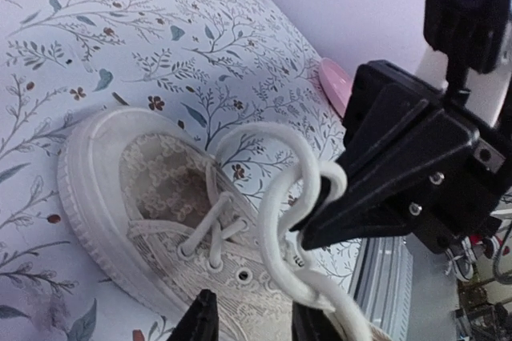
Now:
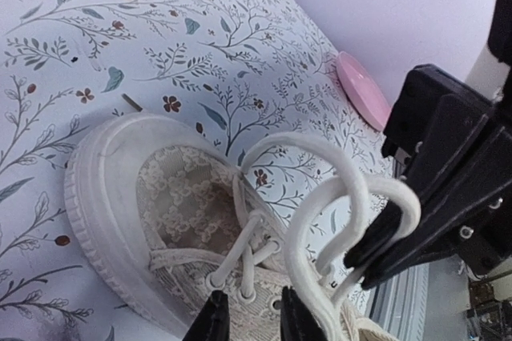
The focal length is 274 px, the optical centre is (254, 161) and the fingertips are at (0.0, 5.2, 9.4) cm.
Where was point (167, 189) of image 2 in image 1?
[147, 171]
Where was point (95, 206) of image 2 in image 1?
[84, 181]
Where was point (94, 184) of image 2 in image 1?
[84, 162]
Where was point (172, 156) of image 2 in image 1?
[152, 142]
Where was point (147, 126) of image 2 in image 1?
[130, 116]
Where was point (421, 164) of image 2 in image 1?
[357, 142]
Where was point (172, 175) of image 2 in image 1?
[151, 159]
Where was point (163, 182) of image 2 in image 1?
[143, 164]
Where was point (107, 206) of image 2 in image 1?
[94, 181]
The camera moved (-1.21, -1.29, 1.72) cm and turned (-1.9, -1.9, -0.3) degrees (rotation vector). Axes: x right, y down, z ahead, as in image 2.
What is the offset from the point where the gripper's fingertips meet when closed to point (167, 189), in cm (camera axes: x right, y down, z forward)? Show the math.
Match in image 1: (147, 171)
Lens distortion: small
Corrected for the turn = (147, 171) rotated by (1.9, 1.9, 0.3) degrees = (157, 161)
Shift in y = 161 - 189 = -28 px
Pixels from centre = 161 - 161 = 0 px
Depth = (focal length * move down - pixels from centre * move ahead) / shift = (274 * (-1.29) - 0 * 1.72) / (-28) = (-353.46 - 0) / (-28) = -353.46 / (-28) = 12.6 cm
Right of the camera = (x - centre x) * depth / focal length = (167 - 254) * 12.6 / 274 = -4.0 cm
Down from the camera = (y - centre y) * depth / focal length = (189 - 161) * 12.6 / 274 = 1.3 cm
Offset = (right, down, depth) - fingertips = (-4.0, 1.3, 12.6) - (0.0, 5.2, 9.4) = (-4.0, -3.9, 3.2) cm
Between the fingers? no
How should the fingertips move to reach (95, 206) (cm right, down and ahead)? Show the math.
Match in image 1: (84, 181)
Lens distortion: too large to triangulate
Depth: about 9.6 cm
Right of the camera: about -6.3 cm
Down from the camera: about 1.8 cm
Offset = (right, down, depth) - fingertips = (-6.3, 1.8, 9.6) - (0.0, 5.2, 9.4) = (-6.3, -3.4, 0.2) cm
Between the fingers? no
